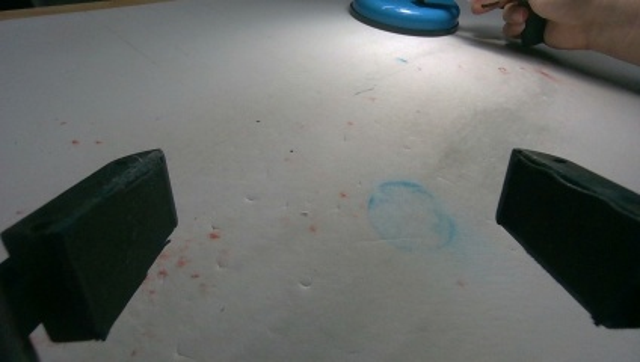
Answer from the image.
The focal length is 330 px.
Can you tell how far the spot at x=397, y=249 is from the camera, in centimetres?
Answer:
15.7 centimetres
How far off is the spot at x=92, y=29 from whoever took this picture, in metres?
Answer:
0.313 metres
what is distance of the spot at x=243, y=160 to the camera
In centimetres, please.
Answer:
19.4 centimetres
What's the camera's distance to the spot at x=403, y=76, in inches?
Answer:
11.9 inches
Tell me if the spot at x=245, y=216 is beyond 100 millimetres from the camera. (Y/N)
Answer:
Y
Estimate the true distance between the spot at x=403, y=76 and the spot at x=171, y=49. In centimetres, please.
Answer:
21.5 centimetres
